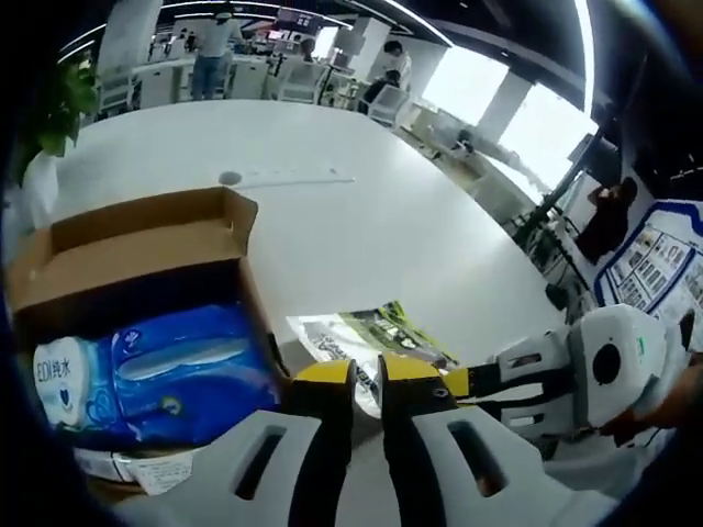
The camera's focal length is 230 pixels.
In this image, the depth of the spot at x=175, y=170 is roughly 30 centimeters.
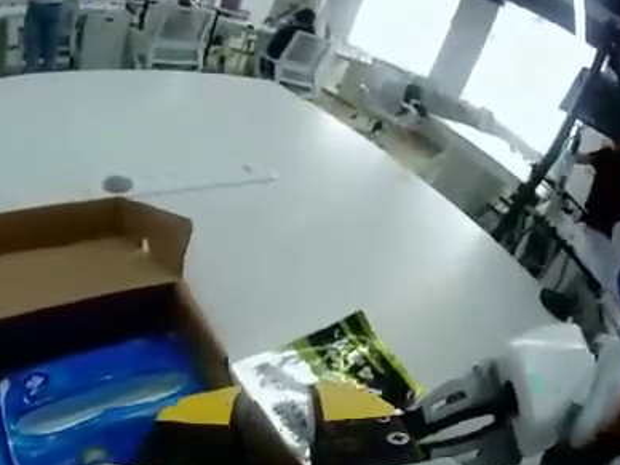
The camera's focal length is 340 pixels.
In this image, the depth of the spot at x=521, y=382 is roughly 14 centimeters.
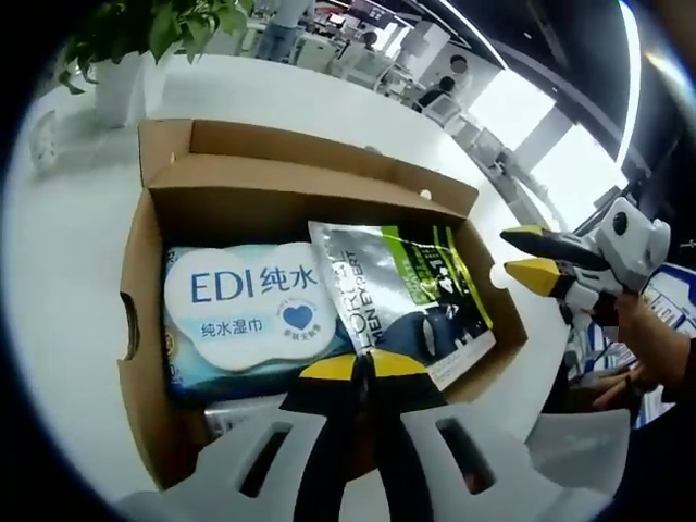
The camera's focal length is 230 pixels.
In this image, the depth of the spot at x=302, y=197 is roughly 14 centimeters.
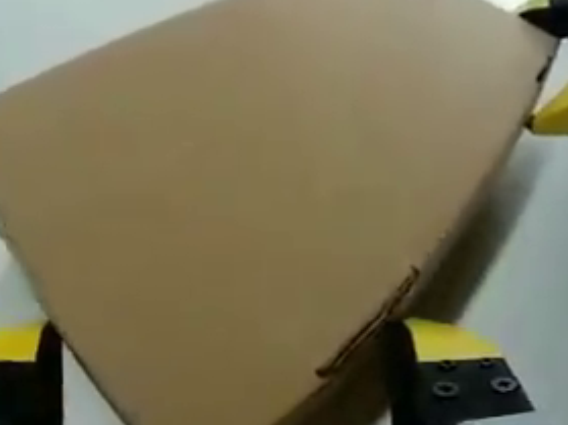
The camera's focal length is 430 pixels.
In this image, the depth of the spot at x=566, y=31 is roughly 22 centimeters.
